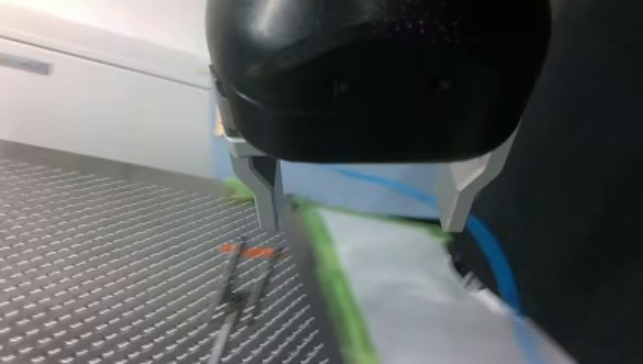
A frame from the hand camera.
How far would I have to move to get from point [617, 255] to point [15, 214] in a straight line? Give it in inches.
Close to 29.9 in.
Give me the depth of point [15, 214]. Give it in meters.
Maybe 0.506 m.
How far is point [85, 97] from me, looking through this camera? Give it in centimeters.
Maybe 105.6 cm.
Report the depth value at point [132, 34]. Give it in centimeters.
117.3 cm or so.
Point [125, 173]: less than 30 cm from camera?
No.
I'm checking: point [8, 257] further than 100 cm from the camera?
No.
